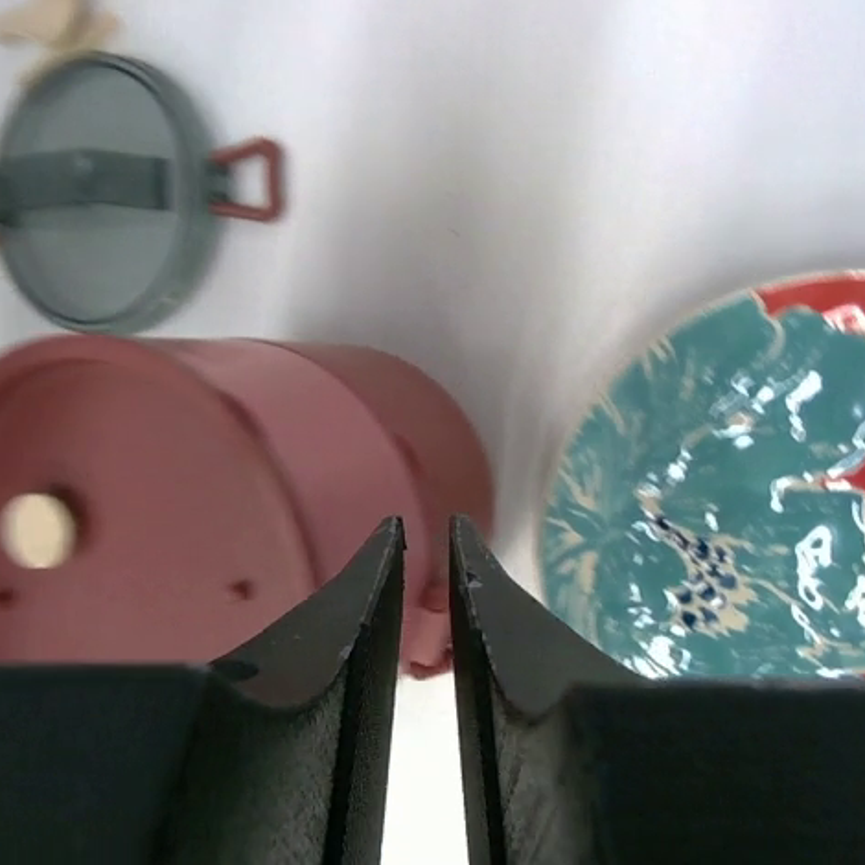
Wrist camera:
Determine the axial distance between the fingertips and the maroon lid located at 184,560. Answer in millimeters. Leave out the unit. 16
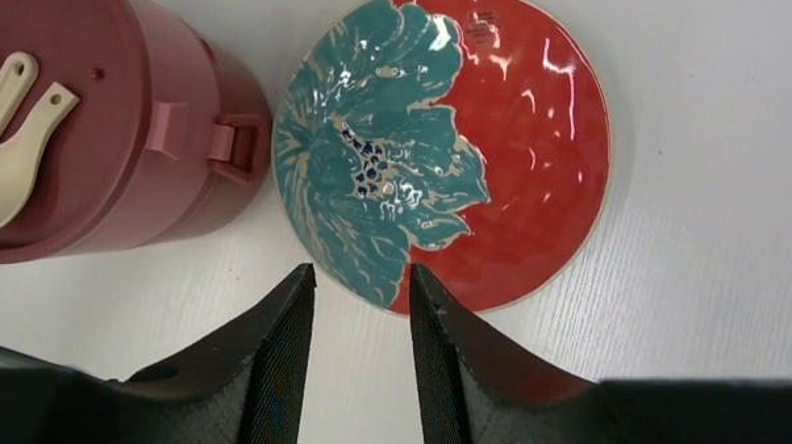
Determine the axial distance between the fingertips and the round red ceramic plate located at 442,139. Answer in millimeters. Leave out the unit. 168
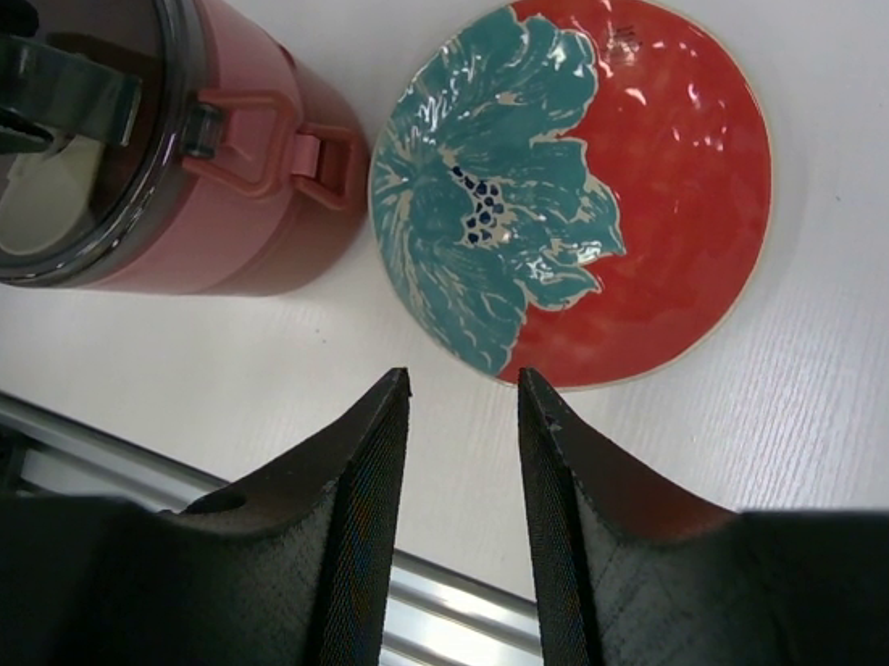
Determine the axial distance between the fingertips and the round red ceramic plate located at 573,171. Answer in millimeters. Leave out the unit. 193
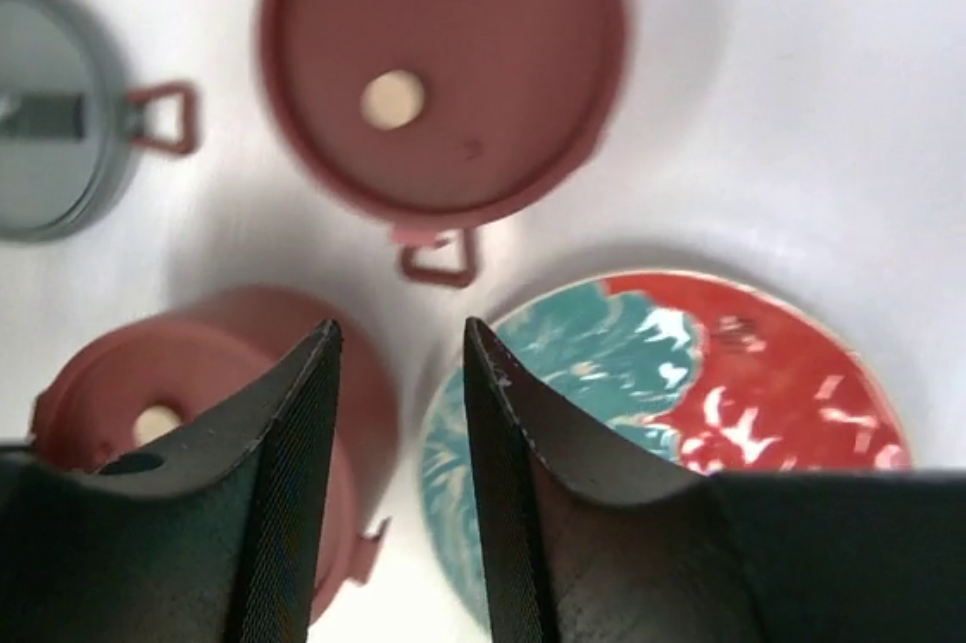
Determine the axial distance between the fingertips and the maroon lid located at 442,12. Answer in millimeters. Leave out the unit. 153
